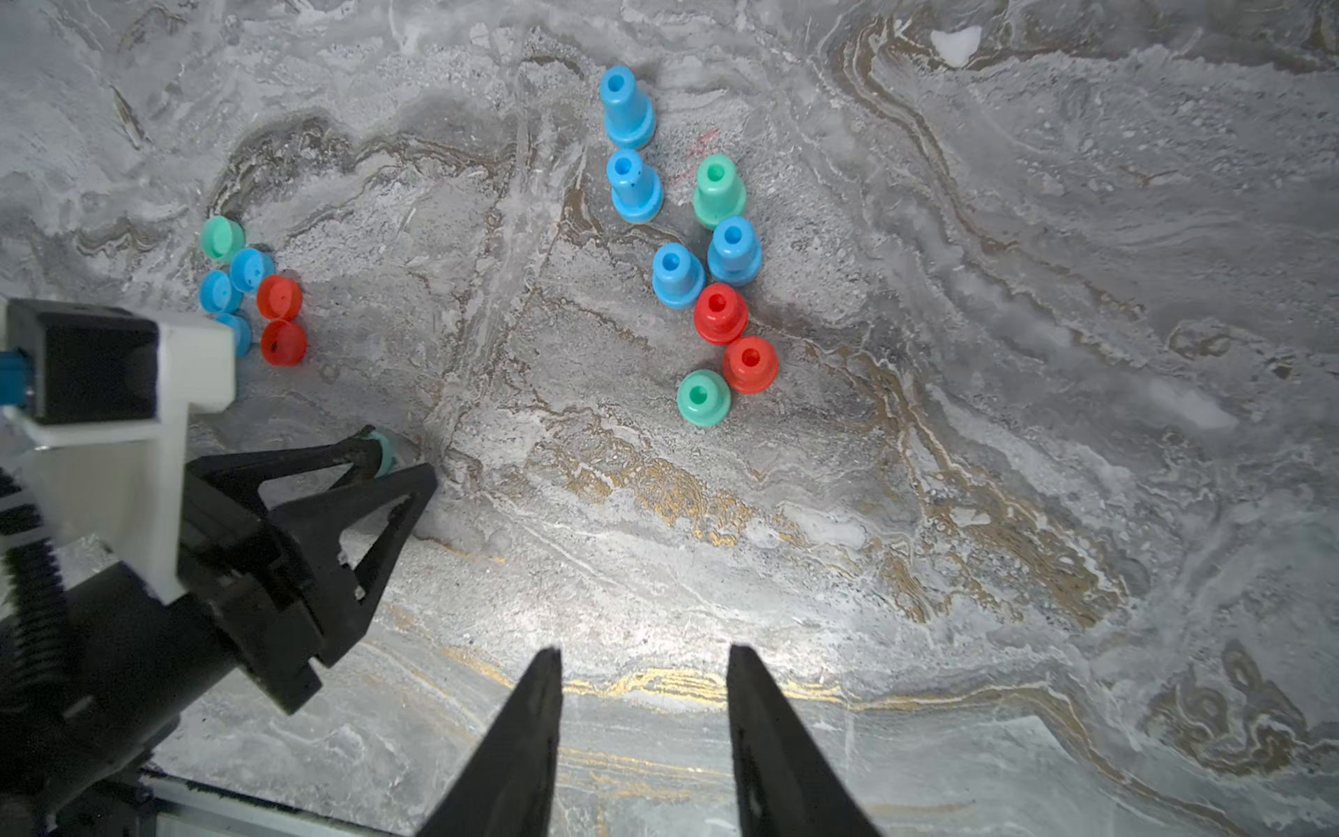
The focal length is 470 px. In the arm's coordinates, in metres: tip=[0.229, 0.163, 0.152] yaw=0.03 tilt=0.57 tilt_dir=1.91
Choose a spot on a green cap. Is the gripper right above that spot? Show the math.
Green cap: at (704, 393)
Going straight down, the gripper lands at: (707, 540)
Offset right in the image ≈ 0.001 m
Offset up in the image ≈ 0.066 m
Image right, in the arm's axes = (cos(yaw), sin(yaw)) = (cos(0.03), sin(0.03)) = (1.000, 0.030)
Image up, in the arm's axes = (-sin(yaw), cos(yaw)) = (-0.030, 1.000)
Move = offset right * image right + offset up * image up = 0.001 * (1.000, 0.030) + 0.066 * (-0.030, 1.000) = (-0.001, 0.066) m
Goal = tip + move = (0.229, 0.163) + (-0.001, 0.066) = (0.228, 0.229) m
Distance to move = sqrt((-0.001)^2 + 0.066^2) = 0.066 m
Lined up (within 0.02 m)? 0.066 >= 0.02, so no
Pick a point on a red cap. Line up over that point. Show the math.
Red cap: at (722, 309)
Going straight down, the gripper lands at: (707, 540)
Offset right in the image ≈ 0.009 m
Offset up in the image ≈ 0.102 m
Image right, in the arm's axes = (cos(yaw), sin(yaw)) = (cos(0.03), sin(0.03)) = (1.000, 0.030)
Image up, in the arm's axes = (-sin(yaw), cos(yaw)) = (-0.030, 1.000)
Move = offset right * image right + offset up * image up = 0.009 * (1.000, 0.030) + 0.102 * (-0.030, 1.000) = (0.006, 0.102) m
Goal = tip + move = (0.229, 0.163) + (0.006, 0.102) = (0.235, 0.265) m
Distance to move = sqrt(0.006^2 + 0.102^2) = 0.102 m
Lined up already (within 0.02 m)? 0.102 >= 0.02, so no
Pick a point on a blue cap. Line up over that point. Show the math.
Blue cap: at (253, 266)
Going straight down, the gripper lands at: (707, 540)
Offset right in the image ≈ -0.285 m
Offset up in the image ≈ 0.148 m
Image right, in the arm's axes = (cos(yaw), sin(yaw)) = (cos(0.03), sin(0.03)) = (1.000, 0.030)
Image up, in the arm's axes = (-sin(yaw), cos(yaw)) = (-0.030, 1.000)
Move = offset right * image right + offset up * image up = -0.285 * (1.000, 0.030) + 0.148 * (-0.030, 1.000) = (-0.289, 0.139) m
Goal = tip + move = (0.229, 0.163) + (-0.289, 0.139) = (-0.060, 0.302) m
Distance to move = sqrt((-0.289)^2 + 0.139^2) = 0.321 m
Lined up already (within 0.02 m)? 0.321 >= 0.02, so no
